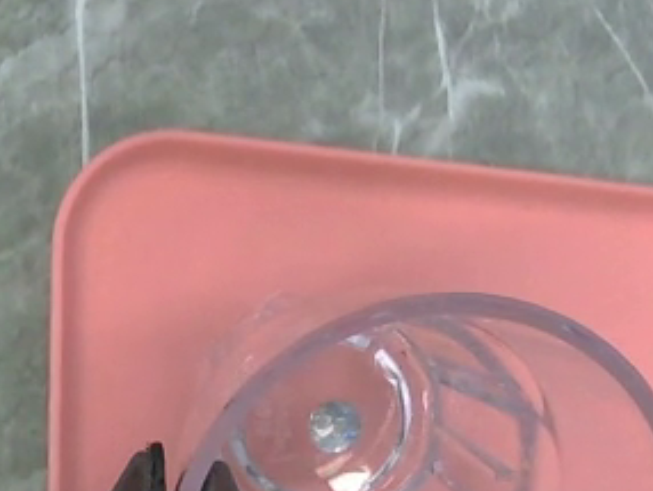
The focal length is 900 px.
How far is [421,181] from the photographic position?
28.2cm

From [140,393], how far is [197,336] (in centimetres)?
2.3

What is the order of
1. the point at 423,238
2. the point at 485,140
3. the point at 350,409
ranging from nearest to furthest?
the point at 350,409 < the point at 423,238 < the point at 485,140

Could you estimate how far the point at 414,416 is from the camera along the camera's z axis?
229 millimetres

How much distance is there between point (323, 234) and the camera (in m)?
0.267

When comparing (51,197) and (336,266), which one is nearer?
(51,197)

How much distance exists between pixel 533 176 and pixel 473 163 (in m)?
0.019

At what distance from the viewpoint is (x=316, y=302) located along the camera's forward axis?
25.9 centimetres

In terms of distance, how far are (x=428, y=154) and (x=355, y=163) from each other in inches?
1.34

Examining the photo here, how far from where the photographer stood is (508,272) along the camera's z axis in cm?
29.3

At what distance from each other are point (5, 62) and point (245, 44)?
0.071m

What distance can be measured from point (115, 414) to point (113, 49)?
0.103m

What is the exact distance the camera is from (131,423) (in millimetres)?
230

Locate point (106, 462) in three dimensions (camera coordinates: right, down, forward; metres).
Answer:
(-0.057, 0.056, 0.225)

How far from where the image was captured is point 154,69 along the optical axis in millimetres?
260

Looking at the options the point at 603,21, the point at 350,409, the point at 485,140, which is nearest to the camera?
the point at 350,409

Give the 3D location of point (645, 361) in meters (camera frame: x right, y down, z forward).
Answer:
(0.106, 0.040, 0.309)

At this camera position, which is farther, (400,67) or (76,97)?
(400,67)

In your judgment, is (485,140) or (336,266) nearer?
(336,266)

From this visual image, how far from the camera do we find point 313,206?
267 millimetres

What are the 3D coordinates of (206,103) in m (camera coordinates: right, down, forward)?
(-0.035, -0.040, 0.264)

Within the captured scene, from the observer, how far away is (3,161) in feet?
0.773
